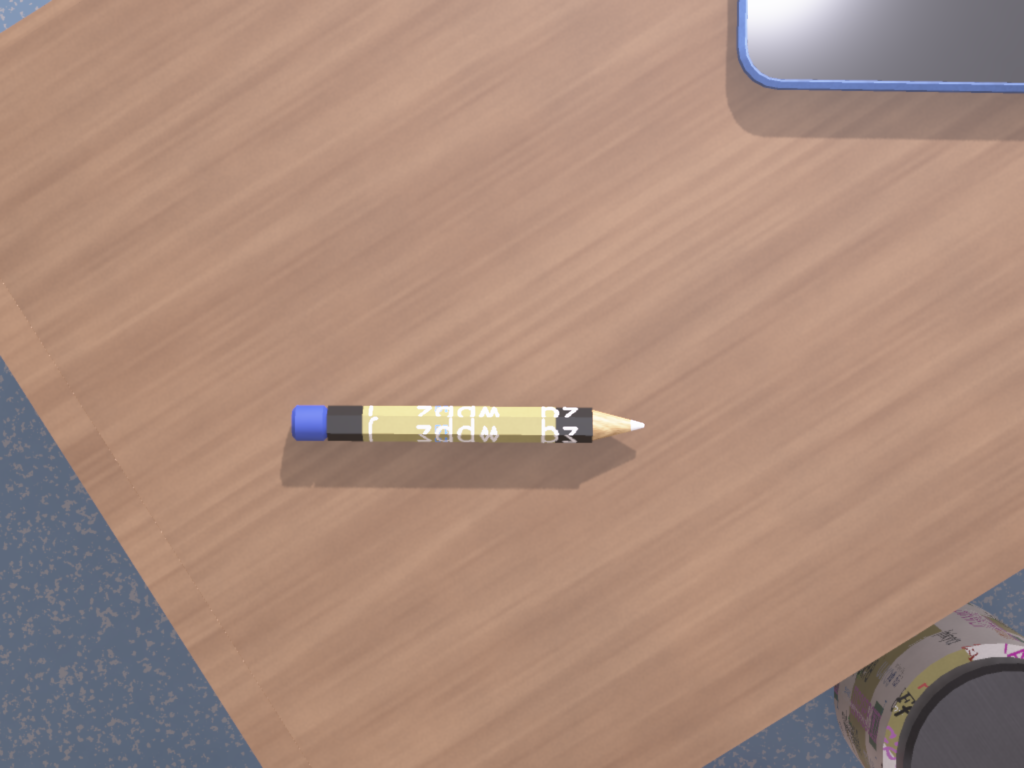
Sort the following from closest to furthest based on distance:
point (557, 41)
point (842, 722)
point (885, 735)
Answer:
point (557, 41) < point (885, 735) < point (842, 722)

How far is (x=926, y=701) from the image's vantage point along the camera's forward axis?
63.2cm

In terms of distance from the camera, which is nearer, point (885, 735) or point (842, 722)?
point (885, 735)

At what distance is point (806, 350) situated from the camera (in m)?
0.552

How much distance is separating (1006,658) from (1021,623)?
4.71 inches

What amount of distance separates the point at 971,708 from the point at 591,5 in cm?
23.2

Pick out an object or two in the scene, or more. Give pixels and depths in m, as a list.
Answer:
- pencil [455,424]: 0.544 m

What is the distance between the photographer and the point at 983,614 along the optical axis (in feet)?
2.348

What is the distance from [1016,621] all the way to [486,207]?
0.298 metres

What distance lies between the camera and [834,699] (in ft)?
2.452

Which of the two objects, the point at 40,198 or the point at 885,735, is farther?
the point at 885,735

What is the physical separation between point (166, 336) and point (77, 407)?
1.13 inches

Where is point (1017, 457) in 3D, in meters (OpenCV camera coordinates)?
(0.127, 0.018, 0.553)

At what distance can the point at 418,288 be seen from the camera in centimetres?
55.1

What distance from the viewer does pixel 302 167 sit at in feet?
1.804

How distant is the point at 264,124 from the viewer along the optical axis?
54.9cm

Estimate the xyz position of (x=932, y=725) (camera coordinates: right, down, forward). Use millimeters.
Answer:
(120, 98, 628)

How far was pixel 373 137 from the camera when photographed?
0.549 m
